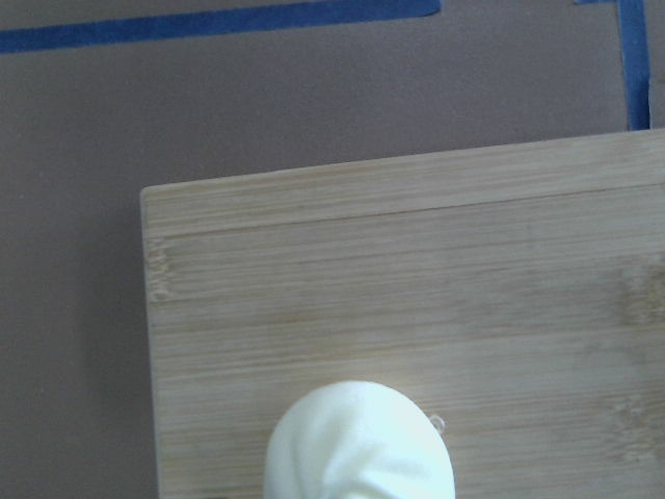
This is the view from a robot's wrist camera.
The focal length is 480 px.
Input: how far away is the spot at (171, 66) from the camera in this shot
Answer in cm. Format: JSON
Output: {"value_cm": 19.3}
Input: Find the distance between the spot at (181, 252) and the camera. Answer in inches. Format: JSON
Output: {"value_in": 6.7}
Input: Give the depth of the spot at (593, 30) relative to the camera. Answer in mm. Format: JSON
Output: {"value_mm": 185}
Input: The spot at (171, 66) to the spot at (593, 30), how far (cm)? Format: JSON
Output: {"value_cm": 16.6}
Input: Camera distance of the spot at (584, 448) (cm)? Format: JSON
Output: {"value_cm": 15.8}
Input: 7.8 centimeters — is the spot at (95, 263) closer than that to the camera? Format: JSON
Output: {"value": false}
